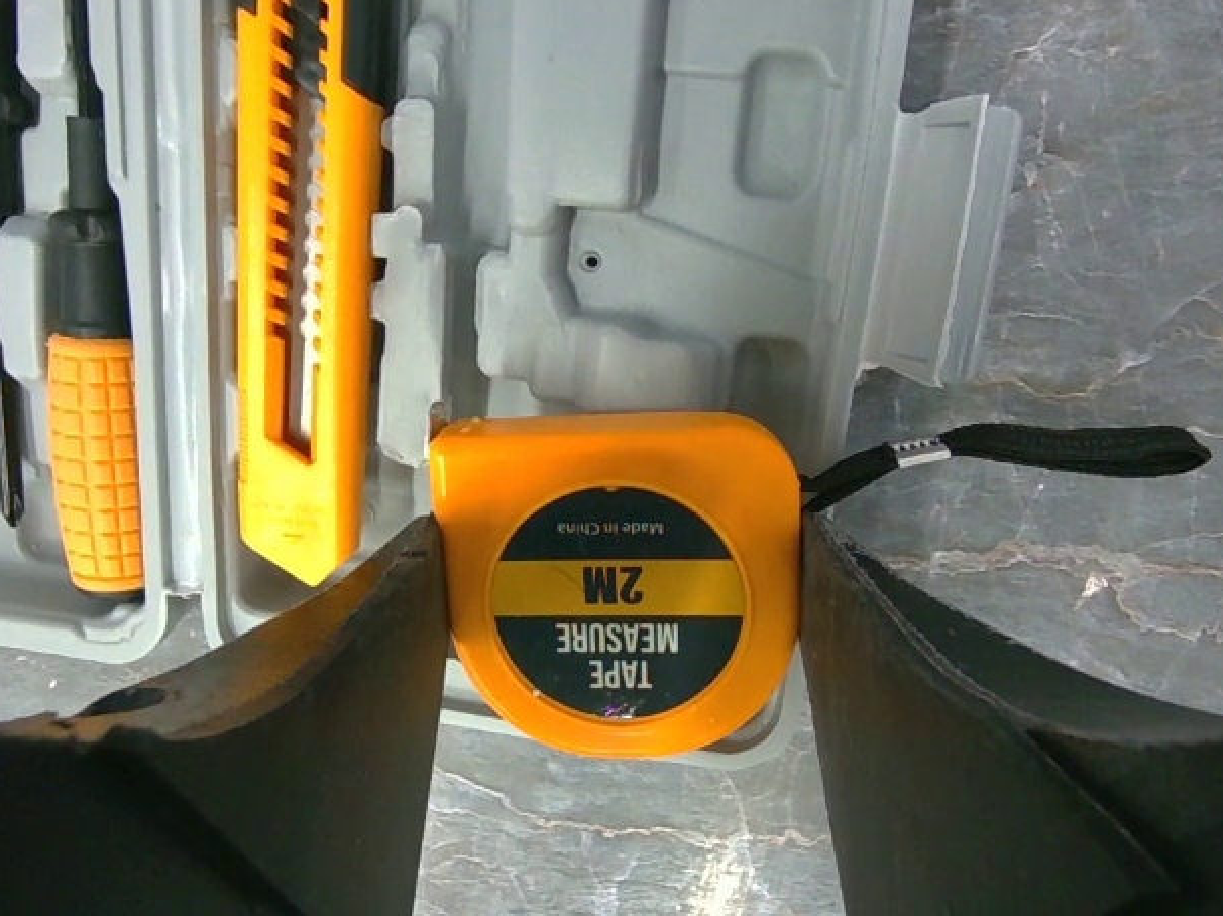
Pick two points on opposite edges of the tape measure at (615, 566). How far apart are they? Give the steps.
Physical size ≈ 5.4 cm
Endpoints: (615, 416), (615, 755)
Apparent size = 755 − 416 = 339 px
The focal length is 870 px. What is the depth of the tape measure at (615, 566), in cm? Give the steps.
Distance = focal length × physical size ÷ apparent size = 870 × 5.4 ÷ 339 = 13.9 cm
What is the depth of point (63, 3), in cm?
15.8
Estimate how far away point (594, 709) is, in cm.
13.9
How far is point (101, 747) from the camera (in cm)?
4.8
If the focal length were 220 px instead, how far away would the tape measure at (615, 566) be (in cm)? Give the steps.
Distance = focal length × physical size ÷ apparent size = 220 × 5.4 ÷ 339 = 3.5 cm
